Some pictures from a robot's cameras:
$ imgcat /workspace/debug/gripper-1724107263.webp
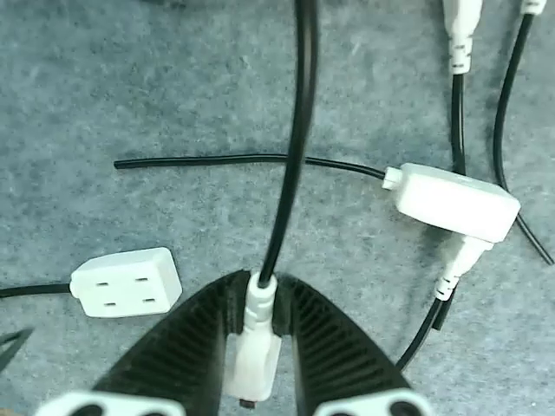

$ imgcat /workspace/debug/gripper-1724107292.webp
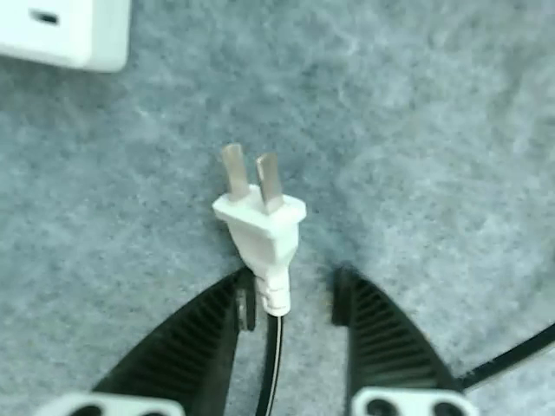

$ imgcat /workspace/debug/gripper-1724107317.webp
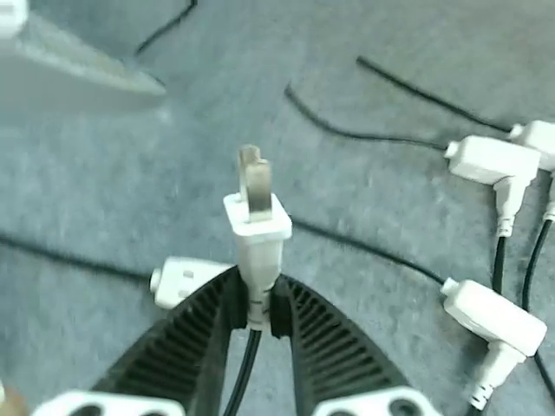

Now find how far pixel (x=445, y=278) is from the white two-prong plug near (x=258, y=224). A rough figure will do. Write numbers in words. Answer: twenty centimetres
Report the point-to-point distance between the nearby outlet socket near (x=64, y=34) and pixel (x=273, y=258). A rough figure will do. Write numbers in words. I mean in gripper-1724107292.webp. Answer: seven centimetres
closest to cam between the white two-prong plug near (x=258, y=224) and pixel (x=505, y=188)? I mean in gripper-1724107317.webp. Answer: the white two-prong plug near (x=258, y=224)
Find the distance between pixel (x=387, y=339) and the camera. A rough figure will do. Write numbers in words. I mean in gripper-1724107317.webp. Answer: twenty-four centimetres
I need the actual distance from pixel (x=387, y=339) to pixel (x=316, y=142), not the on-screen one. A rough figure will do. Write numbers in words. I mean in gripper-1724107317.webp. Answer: fourteen centimetres
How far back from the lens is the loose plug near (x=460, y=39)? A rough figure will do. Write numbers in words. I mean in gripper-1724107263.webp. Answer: sixteen centimetres
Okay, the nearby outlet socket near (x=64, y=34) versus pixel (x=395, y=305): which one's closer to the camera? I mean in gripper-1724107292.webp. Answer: the nearby outlet socket near (x=64, y=34)
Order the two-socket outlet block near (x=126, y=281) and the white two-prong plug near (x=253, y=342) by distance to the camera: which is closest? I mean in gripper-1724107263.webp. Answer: the white two-prong plug
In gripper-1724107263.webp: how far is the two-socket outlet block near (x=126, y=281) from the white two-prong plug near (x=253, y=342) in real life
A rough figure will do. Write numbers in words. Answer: ten centimetres
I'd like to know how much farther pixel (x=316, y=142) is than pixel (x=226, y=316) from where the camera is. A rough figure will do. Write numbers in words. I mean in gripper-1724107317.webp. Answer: seventeen centimetres
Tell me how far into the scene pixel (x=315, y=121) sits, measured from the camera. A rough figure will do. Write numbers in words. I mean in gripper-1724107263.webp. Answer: eighteen centimetres
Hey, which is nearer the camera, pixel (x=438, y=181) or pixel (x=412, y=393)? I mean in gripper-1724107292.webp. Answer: pixel (x=412, y=393)
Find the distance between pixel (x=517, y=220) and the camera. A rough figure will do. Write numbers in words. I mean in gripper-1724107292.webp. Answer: eleven centimetres
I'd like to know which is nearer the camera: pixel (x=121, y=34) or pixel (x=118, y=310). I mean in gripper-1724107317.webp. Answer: pixel (x=118, y=310)
